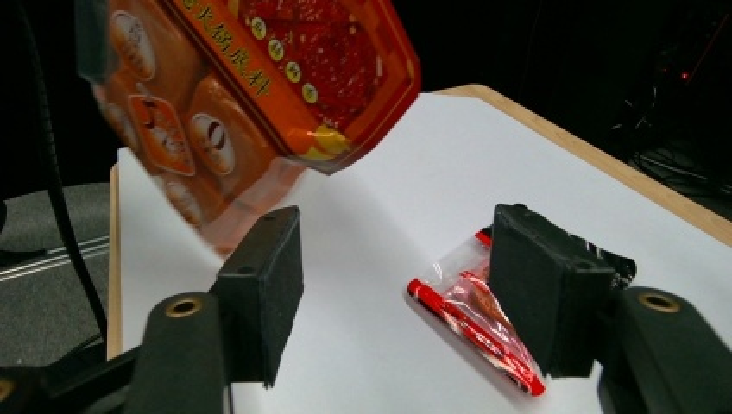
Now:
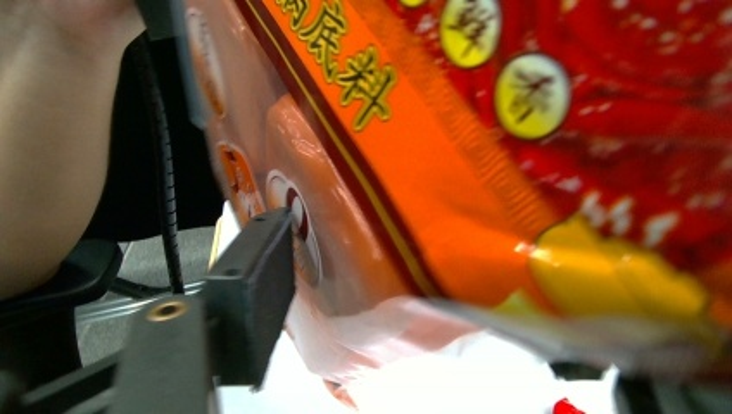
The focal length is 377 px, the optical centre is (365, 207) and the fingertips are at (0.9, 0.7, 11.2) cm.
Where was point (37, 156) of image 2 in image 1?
out of view
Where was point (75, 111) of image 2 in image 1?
out of view
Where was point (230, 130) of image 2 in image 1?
[154, 88]
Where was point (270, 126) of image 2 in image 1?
[200, 91]
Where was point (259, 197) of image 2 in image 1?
[181, 129]
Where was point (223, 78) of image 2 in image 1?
[154, 58]
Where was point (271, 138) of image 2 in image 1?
[201, 97]
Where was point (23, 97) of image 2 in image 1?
out of view
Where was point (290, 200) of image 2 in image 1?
[212, 130]
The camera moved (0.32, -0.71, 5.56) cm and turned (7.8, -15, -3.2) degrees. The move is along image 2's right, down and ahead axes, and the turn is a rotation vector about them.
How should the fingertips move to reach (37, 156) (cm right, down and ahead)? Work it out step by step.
Match in image 1: out of view, so can't triangulate
Depth ~ 23.3 cm
Right of the camera ~ -20.5 cm
Down from the camera ~ -3.2 cm
Offset = (right, down, depth) - fingertips = (-20.5, -3.2, 23.3) - (0.9, 0.7, 11.2) = (-21.4, -3.9, 12.1) cm
Between the fingers? no
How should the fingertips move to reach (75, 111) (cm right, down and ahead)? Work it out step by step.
Match in image 1: out of view, so can't triangulate
Depth ~ 22.5 cm
Right of the camera ~ -17.6 cm
Down from the camera ~ -5.8 cm
Offset = (right, down, depth) - fingertips = (-17.6, -5.8, 22.5) - (0.9, 0.7, 11.2) = (-18.5, -6.5, 11.3) cm
Between the fingers? no
